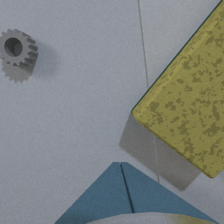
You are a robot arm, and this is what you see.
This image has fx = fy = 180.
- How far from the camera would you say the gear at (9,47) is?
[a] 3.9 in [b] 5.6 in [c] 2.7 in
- b
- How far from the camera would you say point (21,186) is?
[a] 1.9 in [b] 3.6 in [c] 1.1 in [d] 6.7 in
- d
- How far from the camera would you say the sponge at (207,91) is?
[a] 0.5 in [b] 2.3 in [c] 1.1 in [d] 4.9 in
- d
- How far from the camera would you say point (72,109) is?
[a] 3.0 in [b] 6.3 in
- b
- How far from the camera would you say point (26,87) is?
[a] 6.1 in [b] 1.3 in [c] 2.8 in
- a
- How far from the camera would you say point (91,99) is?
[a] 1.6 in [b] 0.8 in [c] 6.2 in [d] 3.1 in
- c
